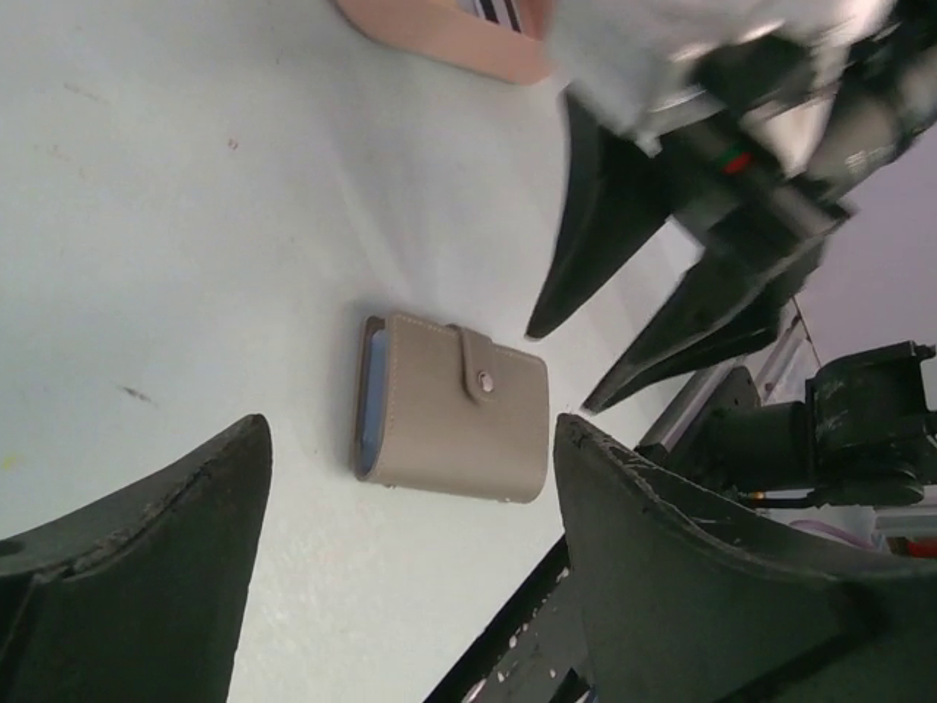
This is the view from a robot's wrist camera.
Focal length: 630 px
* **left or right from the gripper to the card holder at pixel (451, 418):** Right
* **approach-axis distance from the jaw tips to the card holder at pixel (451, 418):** 7.6 centimetres
